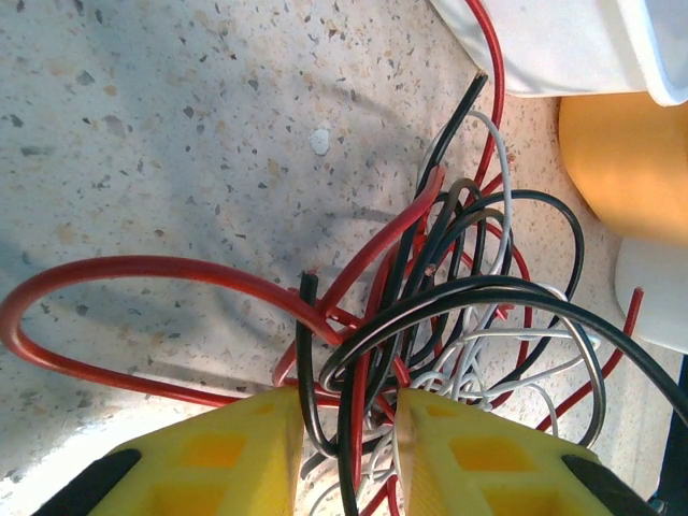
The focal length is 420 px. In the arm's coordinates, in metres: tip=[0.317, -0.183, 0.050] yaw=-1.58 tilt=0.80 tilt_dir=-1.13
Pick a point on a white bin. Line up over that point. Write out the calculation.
White bin: at (564, 47)
Going straight down, the gripper lands at: (349, 411)
Error right in the picture: about 0.085 m
Error up in the picture: about 0.093 m
Picture right, in the arm's axes = (cos(yaw), sin(yaw)) = (cos(-1.58), sin(-1.58)) = (-0.009, -1.000)
Picture up, in the arm's axes = (-sin(yaw), cos(yaw)) = (1.000, -0.009)
Move = error right * picture right + error up * picture up = 0.085 * (-0.009, -1.000) + 0.093 * (1.000, -0.009) = (0.092, -0.086) m
Goal = tip + move = (0.317, -0.183) + (0.092, -0.086) = (0.409, -0.269) m
Length of the move = sqrt(0.092^2 + (-0.086)^2) = 0.126 m
Already lined up (within 0.02 m)? 0.126 >= 0.02, so no
